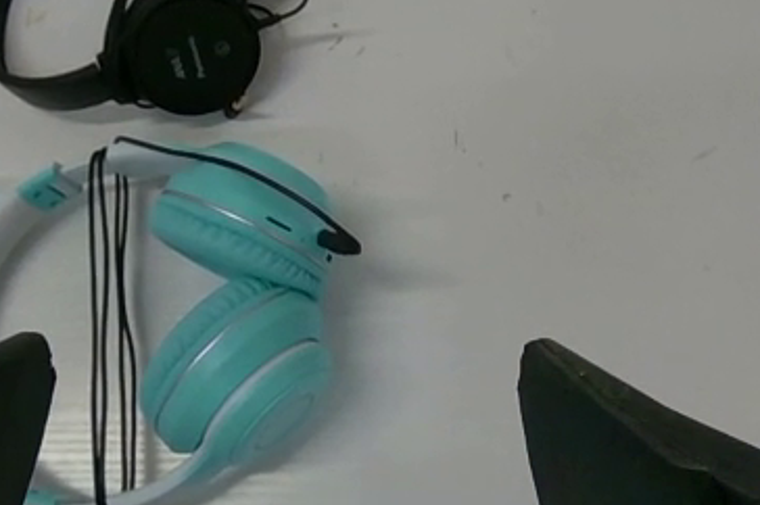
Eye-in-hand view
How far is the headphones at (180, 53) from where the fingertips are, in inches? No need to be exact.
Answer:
Around 11 in
